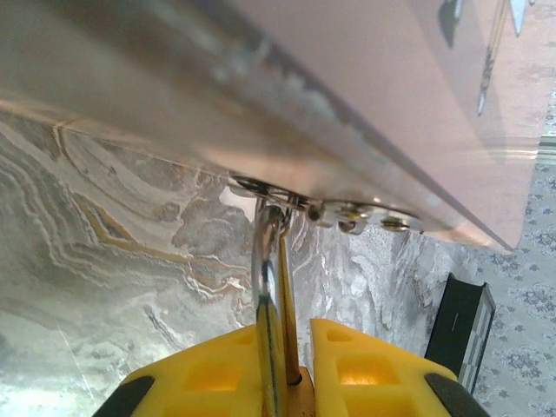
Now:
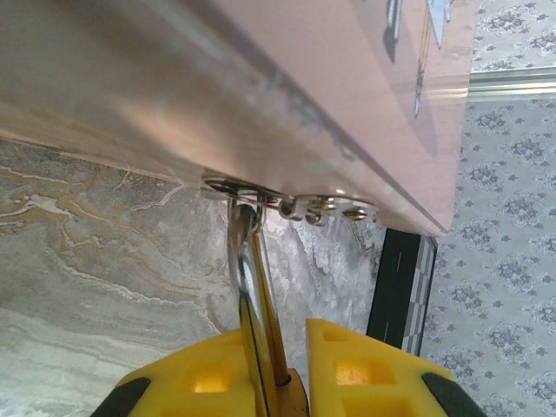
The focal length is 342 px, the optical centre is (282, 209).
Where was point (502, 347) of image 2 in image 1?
out of view
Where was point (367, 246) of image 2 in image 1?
[426, 304]
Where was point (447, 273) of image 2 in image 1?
[504, 335]
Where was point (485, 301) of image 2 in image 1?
[544, 372]
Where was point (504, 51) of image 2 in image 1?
out of view
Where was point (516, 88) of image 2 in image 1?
out of view
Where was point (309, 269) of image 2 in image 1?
[376, 325]
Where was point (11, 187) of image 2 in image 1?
[222, 273]
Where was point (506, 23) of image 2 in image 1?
out of view
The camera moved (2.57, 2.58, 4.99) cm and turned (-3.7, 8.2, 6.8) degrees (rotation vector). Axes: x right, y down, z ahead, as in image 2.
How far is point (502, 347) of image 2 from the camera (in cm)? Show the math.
In image 1: out of view, so can't triangulate
Estimated depth ≈ 55.7 cm
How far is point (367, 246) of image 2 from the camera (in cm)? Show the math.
In image 1: (426, 304)
Lens distortion: small
Without the rotation = (426, 304) rotated by (3.7, -8.2, -6.8) degrees = (378, 263)
Parallax in y = 263 - 246 = 17 px
Pixels from centre = 263 - 209 = 54 px
Depth = (focal length × move down - pixels from centre × move ahead) / parallax = (342 × 2.58 - 54 × 4.99) / 17 = (882.36 - 269.46) / 17 = 612.9 / 17 = 36.1 cm
